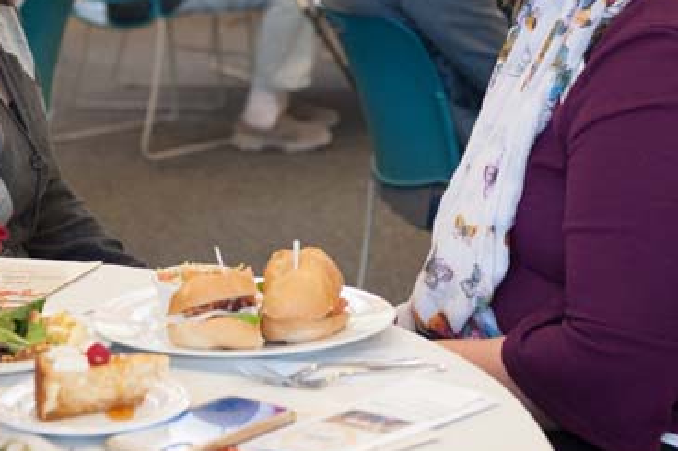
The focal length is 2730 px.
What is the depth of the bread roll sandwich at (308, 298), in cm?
216.1
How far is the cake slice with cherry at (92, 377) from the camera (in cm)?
201.0
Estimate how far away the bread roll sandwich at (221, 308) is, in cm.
220.2
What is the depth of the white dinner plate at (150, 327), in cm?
220.9
